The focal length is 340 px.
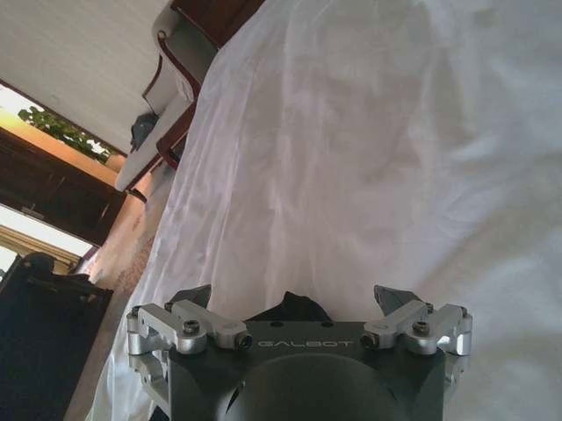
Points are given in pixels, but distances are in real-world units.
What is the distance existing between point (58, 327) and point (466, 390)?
11.170 feet

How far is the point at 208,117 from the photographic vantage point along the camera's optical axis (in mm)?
1023

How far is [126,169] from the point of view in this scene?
3575mm

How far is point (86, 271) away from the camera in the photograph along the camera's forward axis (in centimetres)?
444.2

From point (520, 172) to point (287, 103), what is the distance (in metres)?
0.437

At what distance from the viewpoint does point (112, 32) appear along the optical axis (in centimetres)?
314.3

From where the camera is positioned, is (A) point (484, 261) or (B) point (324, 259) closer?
(A) point (484, 261)

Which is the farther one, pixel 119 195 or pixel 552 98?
pixel 119 195

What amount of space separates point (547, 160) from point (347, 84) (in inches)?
12.03

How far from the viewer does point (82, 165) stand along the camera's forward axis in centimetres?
467.8

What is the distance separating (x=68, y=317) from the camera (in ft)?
9.787

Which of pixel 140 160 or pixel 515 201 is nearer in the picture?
pixel 515 201

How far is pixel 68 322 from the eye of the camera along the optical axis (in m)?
2.960

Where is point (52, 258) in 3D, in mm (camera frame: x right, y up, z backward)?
(-2271, -445, -3459)

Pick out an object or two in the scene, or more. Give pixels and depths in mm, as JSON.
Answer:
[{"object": "clothes", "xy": [296, 309], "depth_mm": 345}]

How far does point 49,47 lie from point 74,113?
0.739m

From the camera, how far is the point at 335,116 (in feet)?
1.562

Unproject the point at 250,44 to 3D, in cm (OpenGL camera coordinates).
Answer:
(-7.7, 50.9, -102.0)
